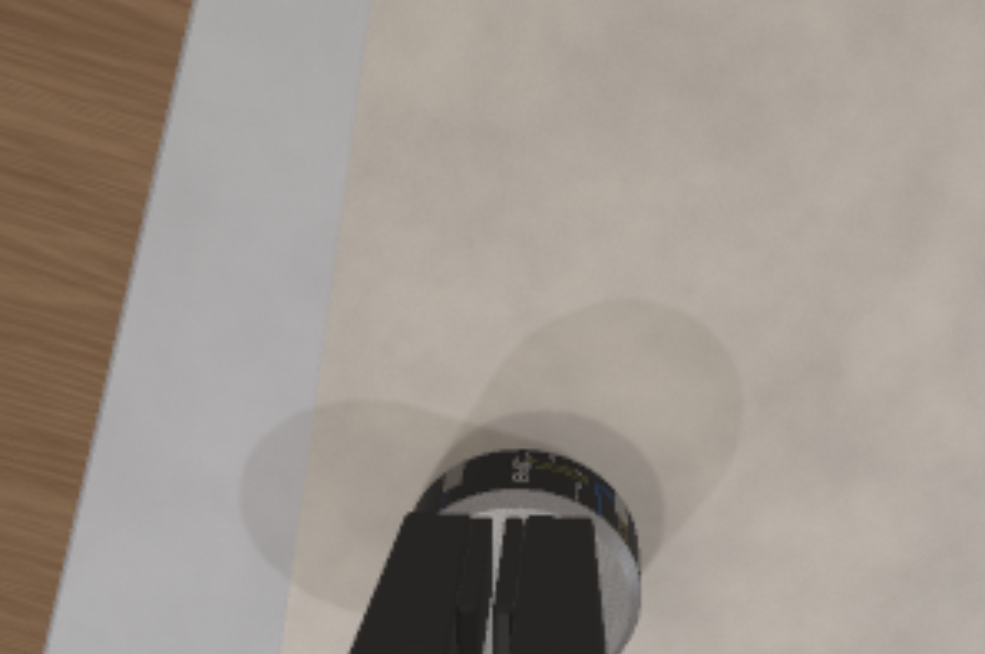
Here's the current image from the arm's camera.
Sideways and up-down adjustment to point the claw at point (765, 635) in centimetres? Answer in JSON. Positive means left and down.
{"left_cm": -7.1, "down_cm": 23.2}

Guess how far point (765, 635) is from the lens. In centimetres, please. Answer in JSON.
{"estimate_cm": 45.3}

